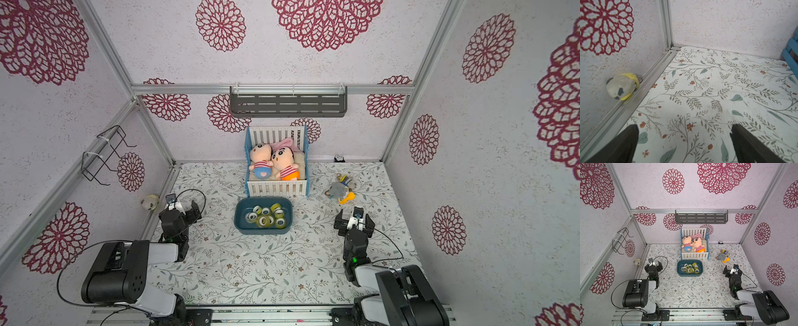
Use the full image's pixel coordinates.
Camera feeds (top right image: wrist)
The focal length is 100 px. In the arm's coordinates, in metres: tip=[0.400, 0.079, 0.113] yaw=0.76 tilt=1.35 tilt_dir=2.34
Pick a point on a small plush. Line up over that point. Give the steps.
Small plush: pixel (621, 86)
Where the gripper would land: (688, 161)
Gap right in the picture ≈ -0.163 m
Gap up in the picture ≈ 0.134 m
Picture right, in the arm's axes = (cos(yaw), sin(yaw)) = (cos(0.76), sin(0.76)) = (0.725, 0.689)
Picture up, in the arm's axes = (-sin(yaw), cos(yaw)) = (-0.689, 0.725)
Move = gap right × picture right + gap up × picture up = -0.163 × (0.725, 0.689) + 0.134 × (-0.689, 0.725) = (-0.211, -0.015) m
Goal = tip + move = (0.400, 0.079) + (-0.211, -0.015) = (0.189, 0.064) m
Distance to move = √((-0.211)² + (-0.015)²) = 0.212 m
Lined up before the move (within 0.02 m)? 0.212 ≥ 0.02, so no
